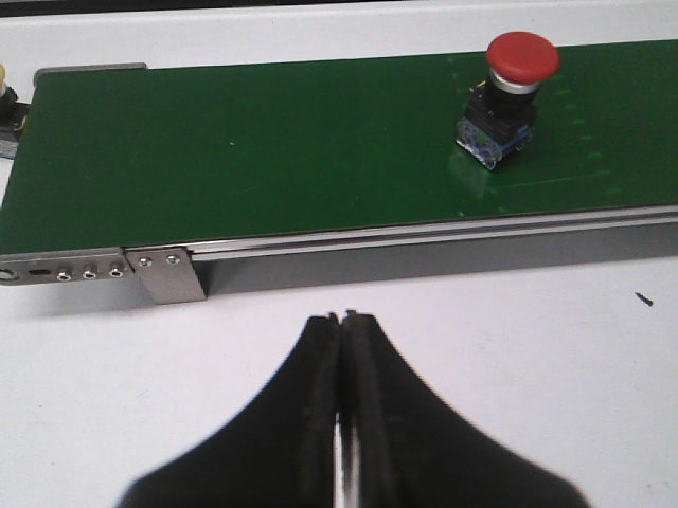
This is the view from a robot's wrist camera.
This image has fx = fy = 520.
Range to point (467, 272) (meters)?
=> 0.371 m
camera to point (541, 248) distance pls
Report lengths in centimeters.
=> 38.3 cm
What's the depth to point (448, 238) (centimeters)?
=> 32.1 cm
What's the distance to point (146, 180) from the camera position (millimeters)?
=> 322 mm
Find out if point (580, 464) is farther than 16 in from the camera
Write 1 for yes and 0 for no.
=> 0
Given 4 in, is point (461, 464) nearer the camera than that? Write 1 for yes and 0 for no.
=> 1
